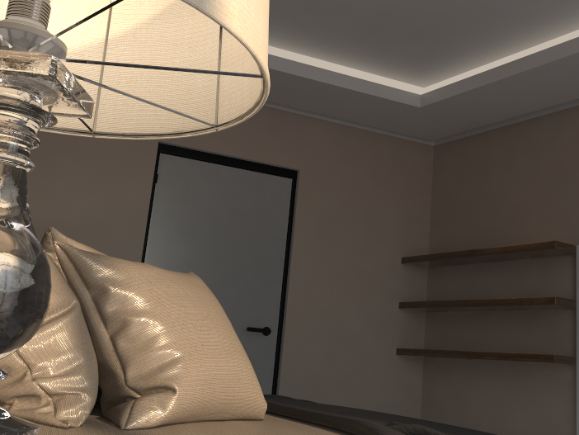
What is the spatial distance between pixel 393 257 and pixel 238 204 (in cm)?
121

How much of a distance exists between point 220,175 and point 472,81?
69.6 inches

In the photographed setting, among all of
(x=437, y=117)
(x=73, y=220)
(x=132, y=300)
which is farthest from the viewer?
(x=437, y=117)

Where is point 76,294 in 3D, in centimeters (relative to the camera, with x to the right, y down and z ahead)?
(-46, 17, 163)

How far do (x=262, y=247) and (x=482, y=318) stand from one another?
1.56m

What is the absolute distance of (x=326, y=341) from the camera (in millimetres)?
4985

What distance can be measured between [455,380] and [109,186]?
2.63 m

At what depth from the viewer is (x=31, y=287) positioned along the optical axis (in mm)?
618

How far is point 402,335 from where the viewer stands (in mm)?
5218

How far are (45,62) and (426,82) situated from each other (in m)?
4.43

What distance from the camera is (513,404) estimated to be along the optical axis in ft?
14.8

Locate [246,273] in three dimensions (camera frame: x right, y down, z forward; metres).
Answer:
(-0.29, 0.37, 4.90)

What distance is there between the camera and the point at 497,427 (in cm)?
458

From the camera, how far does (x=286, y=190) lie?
16.7 feet

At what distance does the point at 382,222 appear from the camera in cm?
529

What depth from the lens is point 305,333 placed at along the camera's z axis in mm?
4938

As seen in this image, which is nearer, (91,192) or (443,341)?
(91,192)

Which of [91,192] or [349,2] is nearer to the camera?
[349,2]

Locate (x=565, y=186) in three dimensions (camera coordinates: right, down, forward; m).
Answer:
(1.73, -0.19, 4.45)

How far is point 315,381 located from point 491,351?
119cm

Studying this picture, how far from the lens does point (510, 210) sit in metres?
4.80

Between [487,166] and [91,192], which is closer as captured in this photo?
[91,192]

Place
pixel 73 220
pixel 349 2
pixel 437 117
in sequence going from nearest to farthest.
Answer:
pixel 349 2 → pixel 73 220 → pixel 437 117
